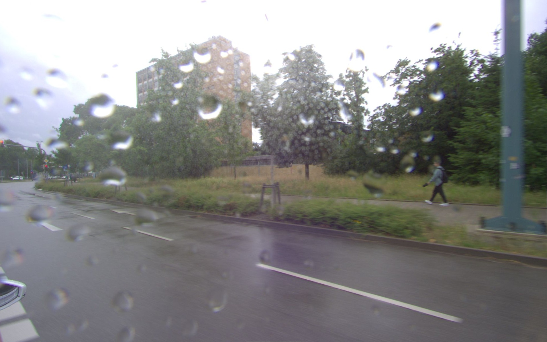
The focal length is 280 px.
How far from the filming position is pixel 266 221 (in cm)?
896

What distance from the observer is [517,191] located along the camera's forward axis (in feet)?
18.3

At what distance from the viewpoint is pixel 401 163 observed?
24.2 meters

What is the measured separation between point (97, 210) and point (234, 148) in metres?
15.1

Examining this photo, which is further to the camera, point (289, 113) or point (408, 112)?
point (408, 112)

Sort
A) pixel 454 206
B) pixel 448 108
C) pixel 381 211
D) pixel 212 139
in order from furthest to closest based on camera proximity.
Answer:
1. pixel 212 139
2. pixel 448 108
3. pixel 454 206
4. pixel 381 211

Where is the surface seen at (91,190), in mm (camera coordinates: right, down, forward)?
(-13666, 1057, 20941)

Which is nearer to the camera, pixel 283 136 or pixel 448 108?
pixel 283 136

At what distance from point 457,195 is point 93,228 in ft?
45.6

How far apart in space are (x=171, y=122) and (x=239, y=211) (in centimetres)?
2439

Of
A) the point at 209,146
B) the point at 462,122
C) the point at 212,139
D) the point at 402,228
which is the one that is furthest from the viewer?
the point at 209,146

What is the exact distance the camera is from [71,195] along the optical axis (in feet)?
79.5

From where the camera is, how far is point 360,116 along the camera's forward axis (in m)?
25.4

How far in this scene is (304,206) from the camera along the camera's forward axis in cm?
881

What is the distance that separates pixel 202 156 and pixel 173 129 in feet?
14.6

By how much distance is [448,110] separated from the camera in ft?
64.6

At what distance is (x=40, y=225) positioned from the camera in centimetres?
904

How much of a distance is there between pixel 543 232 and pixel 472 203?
6.13 metres

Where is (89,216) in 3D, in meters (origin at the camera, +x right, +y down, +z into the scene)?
(-7.29, 1.54, 11.05)

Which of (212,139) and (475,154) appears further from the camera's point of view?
(212,139)

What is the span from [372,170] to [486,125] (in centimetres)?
1245

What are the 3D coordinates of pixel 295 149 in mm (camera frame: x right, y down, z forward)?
(1694, -1973, 21542)

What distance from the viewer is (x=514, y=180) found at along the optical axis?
18.4 ft
